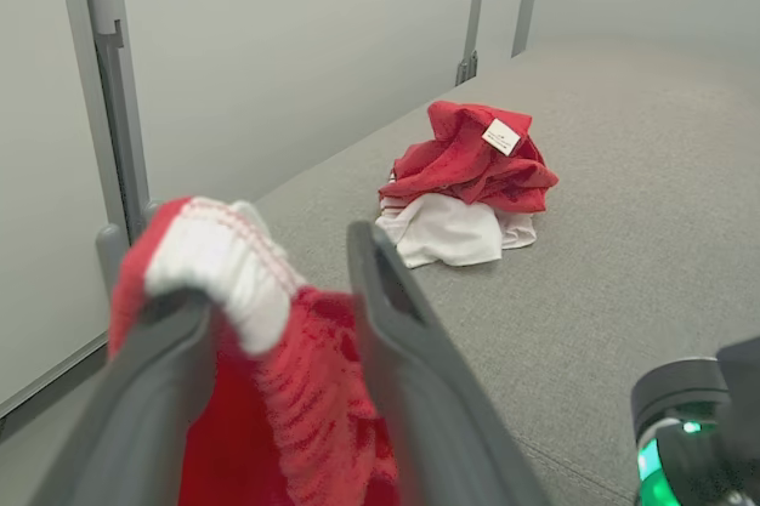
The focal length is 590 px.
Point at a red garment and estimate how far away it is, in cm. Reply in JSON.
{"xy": [455, 164], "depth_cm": 49.8}
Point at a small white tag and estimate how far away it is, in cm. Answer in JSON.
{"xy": [498, 134], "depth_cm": 47.7}
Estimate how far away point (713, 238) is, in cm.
53.1
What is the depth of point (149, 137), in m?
0.804
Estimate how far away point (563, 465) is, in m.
0.370
